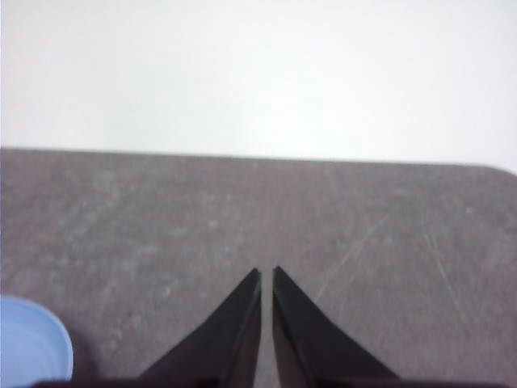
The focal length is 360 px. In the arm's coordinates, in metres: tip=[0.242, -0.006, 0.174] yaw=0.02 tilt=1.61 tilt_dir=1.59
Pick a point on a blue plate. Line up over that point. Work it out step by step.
Blue plate: pixel (32, 340)
Where the gripper would land: below the image
Gap right in the image ≈ -0.180 m
Gap up in the image ≈ 0.121 m
Image right, in the arm's axes = (cos(yaw), sin(yaw)) = (cos(0.02), sin(0.02)) = (1.000, 0.020)
Image up, in the arm's axes = (-sin(yaw), cos(yaw)) = (-0.020, 1.000)
Move = gap right · image right + gap up · image up = -0.180 · (1.000, 0.020) + 0.121 · (-0.020, 1.000) = (-0.182, 0.117) m
Target = tip + move = (0.242, -0.006) + (-0.182, 0.117) = (0.060, 0.111) m
Length of the move = √((-0.182)² + 0.117²) = 0.216 m
Lined up before moving (within 0.02 m)? 0.216 ≥ 0.02, so no
